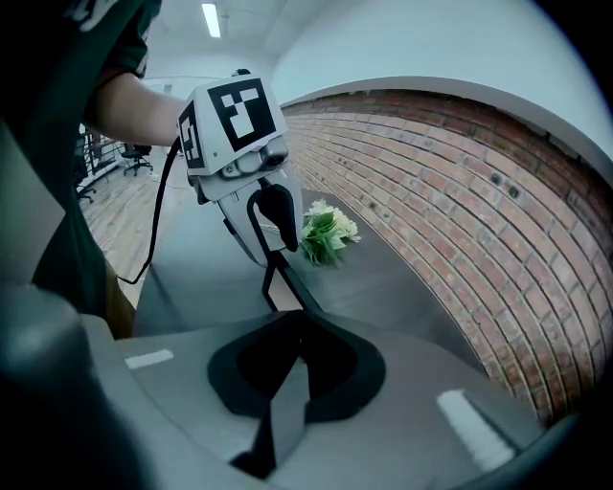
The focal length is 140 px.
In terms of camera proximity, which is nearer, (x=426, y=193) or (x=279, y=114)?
(x=279, y=114)

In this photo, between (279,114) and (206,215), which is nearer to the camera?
(279,114)

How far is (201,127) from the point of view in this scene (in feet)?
0.23

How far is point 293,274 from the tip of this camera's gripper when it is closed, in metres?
0.08

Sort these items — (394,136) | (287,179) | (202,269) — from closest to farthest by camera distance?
(287,179) < (202,269) < (394,136)

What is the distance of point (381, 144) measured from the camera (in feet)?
1.91

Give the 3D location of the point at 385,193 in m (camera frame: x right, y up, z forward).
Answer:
(0.368, 0.217, 0.595)

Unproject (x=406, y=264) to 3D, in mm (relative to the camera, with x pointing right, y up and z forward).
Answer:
(404, -92, 505)

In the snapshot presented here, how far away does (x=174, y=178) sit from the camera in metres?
1.76

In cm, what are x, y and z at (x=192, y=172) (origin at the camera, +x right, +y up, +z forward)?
(-10.2, 6.2, 10.5)

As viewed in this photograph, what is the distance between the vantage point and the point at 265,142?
111mm

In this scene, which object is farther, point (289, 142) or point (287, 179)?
point (289, 142)

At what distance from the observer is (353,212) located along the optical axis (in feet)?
2.45

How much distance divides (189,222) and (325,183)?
2.924ft

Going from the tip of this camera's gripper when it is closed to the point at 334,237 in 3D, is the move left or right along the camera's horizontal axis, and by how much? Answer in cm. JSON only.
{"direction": "right", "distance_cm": 8.5}

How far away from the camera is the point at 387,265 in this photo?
1.514 ft

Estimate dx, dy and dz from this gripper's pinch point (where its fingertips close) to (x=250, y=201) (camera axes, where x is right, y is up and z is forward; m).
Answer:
(-0.050, 0.095, 0.038)

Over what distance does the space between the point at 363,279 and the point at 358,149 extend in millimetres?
719

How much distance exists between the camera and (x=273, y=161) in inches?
5.09

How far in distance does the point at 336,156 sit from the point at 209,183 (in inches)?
38.18

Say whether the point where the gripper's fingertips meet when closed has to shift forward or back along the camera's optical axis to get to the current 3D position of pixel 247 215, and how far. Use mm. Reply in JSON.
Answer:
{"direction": "forward", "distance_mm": 37}

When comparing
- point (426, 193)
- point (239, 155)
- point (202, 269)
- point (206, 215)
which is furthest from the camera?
point (426, 193)

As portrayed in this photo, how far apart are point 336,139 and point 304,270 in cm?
95.4

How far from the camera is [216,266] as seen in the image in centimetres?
27.7

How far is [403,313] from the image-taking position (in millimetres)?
317

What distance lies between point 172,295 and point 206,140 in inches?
10.43

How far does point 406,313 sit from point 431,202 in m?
0.40
